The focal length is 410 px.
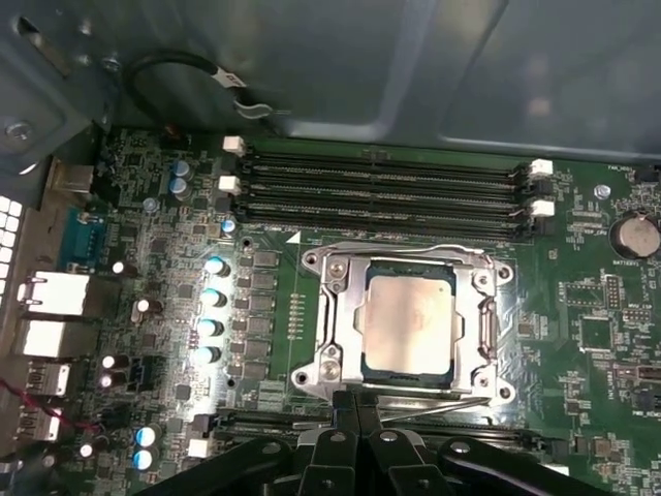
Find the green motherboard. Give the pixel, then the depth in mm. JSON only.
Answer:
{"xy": [578, 311], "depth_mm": 197}

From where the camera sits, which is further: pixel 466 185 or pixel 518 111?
pixel 466 185

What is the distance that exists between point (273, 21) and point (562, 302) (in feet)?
0.583

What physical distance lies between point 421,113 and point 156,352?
16.4cm

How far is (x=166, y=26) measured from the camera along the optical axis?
14.4cm

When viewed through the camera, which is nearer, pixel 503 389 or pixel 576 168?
pixel 503 389

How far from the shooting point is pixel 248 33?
14.7 cm

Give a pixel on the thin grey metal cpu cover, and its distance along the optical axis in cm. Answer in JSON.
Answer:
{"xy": [341, 311], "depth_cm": 18.9}

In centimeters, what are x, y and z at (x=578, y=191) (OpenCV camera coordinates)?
(12.9, -3.1, 20.9)

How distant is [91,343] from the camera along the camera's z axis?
18.4 cm

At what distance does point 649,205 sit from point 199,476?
9.40 inches

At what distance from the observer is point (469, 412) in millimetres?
185

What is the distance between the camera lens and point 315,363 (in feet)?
0.610

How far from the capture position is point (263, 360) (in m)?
0.189

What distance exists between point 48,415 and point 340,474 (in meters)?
0.144

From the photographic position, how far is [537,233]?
0.188 metres

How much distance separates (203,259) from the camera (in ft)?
0.649

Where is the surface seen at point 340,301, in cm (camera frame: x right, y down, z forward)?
(0.6, 2.2, 19.0)

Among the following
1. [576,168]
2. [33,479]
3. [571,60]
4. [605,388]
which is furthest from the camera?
[576,168]
